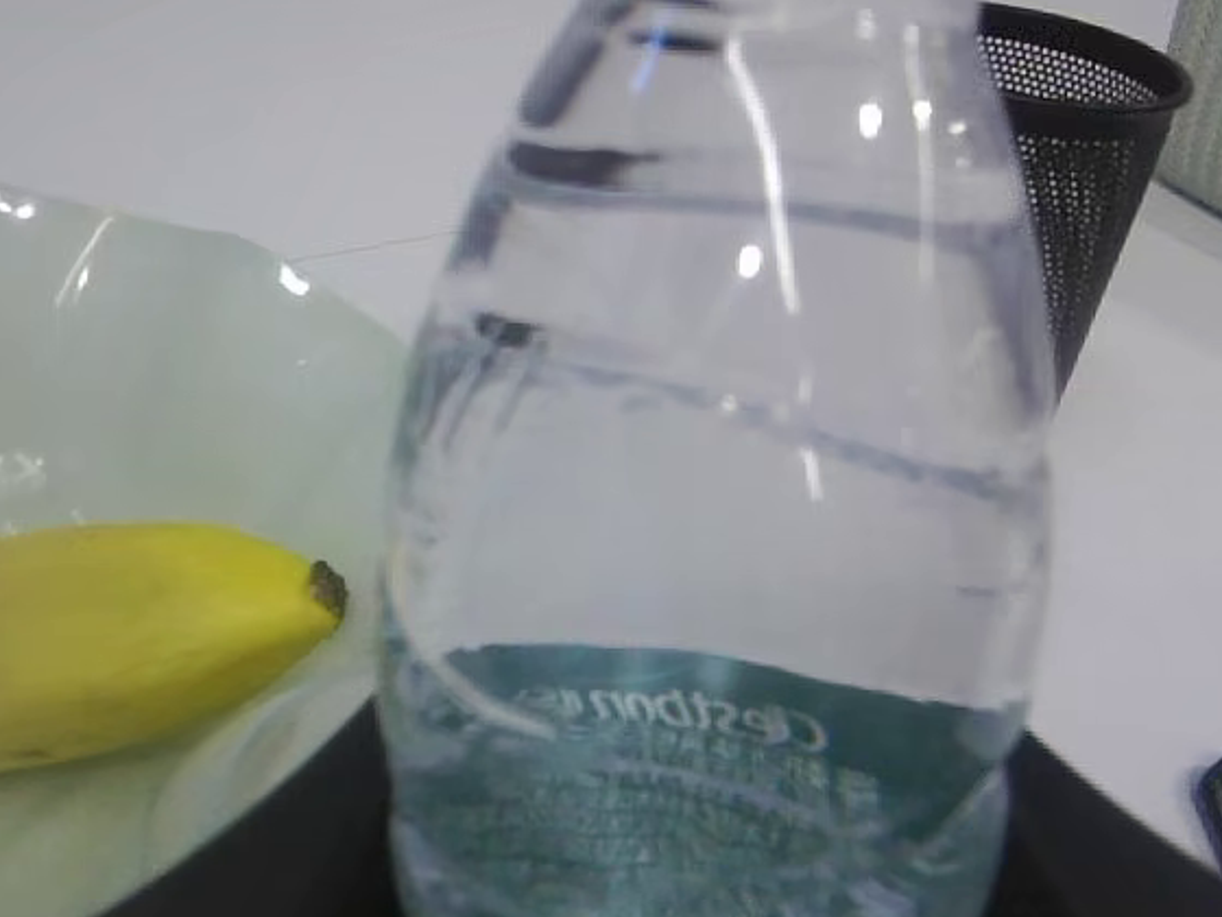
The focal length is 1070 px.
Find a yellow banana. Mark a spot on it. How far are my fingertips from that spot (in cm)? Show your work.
Where the fingertips would meet: pixel (679, 727), depth ≈ 12.0 cm
Yellow banana: pixel (125, 636), depth ≈ 16.7 cm
Ahead = object depth - fingertip depth = 16.7 - 12.0 = 4.7 cm
Right of the fingertips ≈ -8.5 cm
Down from the fingertips ≈ -0.2 cm
Distance = √(ahead² + right² + down²) = √(4.7² + (-8.5)² + (-0.2)²) = 9.7 cm
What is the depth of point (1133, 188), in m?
0.261
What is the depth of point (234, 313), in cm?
23.9
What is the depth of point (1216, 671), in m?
0.249
